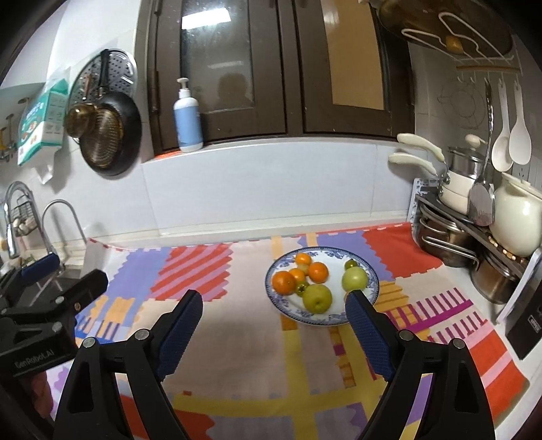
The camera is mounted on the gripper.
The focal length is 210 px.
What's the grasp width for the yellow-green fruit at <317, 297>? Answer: 4.7 centimeters.
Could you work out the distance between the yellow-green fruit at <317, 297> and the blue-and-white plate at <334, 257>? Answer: 15.9 centimeters.
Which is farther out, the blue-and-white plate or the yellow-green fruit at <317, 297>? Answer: The blue-and-white plate.
